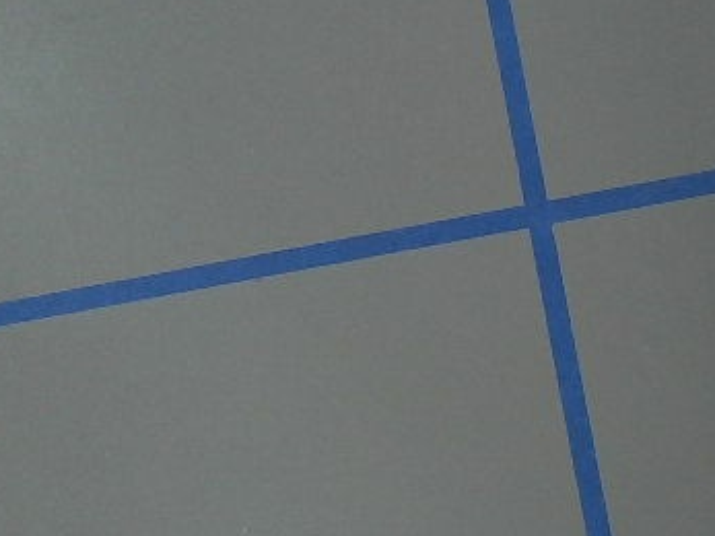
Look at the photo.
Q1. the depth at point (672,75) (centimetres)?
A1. It's roughly 40 cm from the lens.

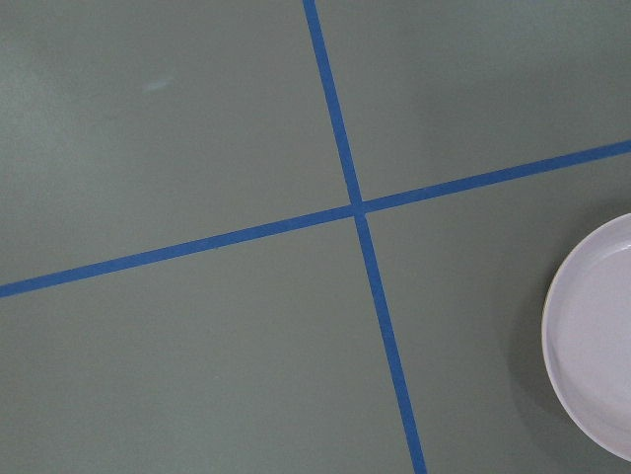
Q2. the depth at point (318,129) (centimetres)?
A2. It's roughly 39 cm from the lens.

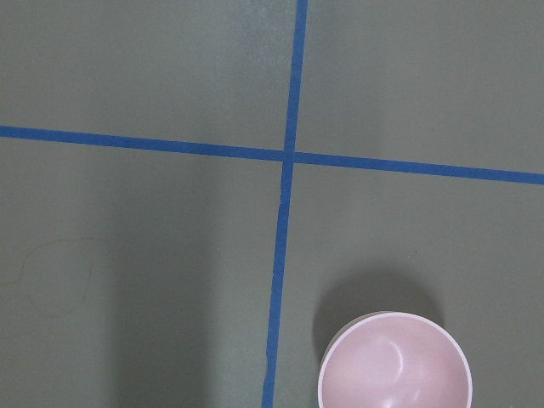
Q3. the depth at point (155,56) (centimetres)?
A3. It's roughly 36 cm from the lens.

